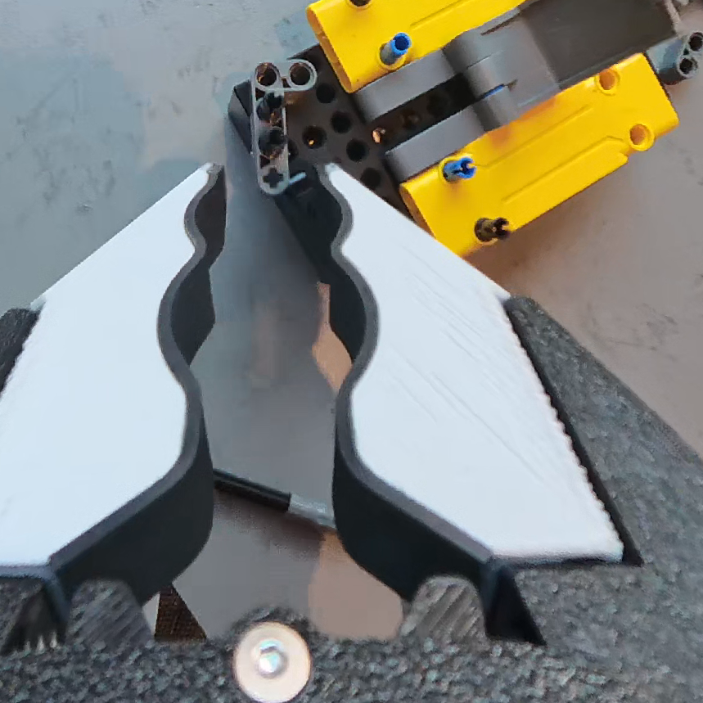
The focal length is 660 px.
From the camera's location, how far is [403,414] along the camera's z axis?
8.2 cm

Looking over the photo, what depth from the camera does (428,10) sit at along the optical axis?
5.95 inches

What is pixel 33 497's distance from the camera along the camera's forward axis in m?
0.068

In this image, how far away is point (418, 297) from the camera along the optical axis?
0.099 meters

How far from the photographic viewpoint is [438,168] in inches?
6.21

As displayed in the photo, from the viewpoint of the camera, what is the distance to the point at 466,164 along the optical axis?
0.153 metres
